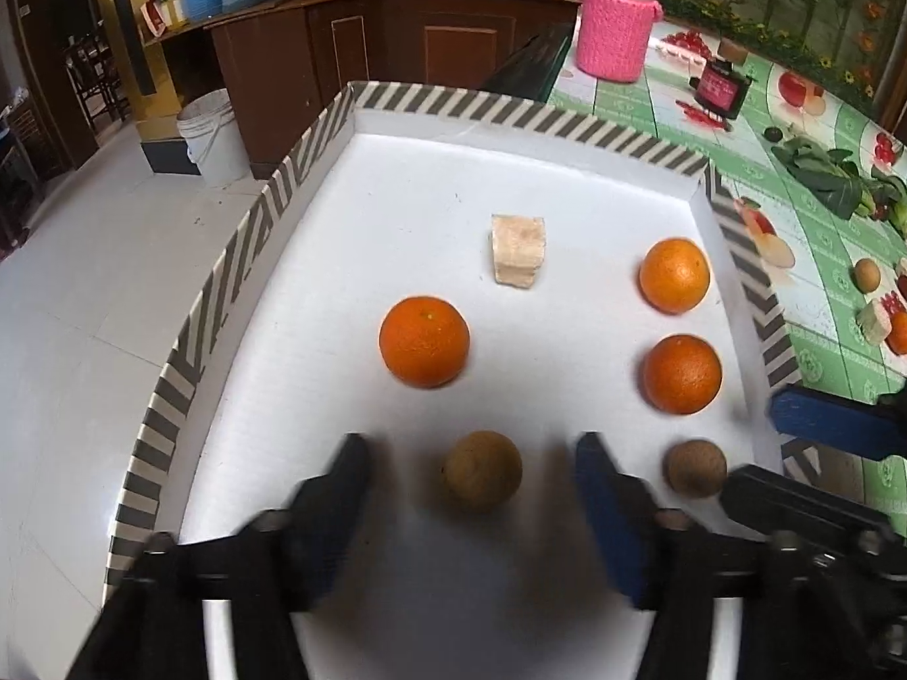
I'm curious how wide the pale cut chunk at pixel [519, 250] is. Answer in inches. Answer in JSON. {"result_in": 0.8}
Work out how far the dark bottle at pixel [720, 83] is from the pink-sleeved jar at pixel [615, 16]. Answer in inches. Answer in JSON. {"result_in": 5.4}
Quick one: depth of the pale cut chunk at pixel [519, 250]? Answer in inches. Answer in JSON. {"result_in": 6.0}
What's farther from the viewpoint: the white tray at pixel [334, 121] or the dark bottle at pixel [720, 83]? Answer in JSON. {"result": "dark bottle"}
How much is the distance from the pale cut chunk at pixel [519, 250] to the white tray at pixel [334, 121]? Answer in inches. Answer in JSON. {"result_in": 4.9}
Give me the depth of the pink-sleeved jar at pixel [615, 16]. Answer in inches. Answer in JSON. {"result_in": 11.3}
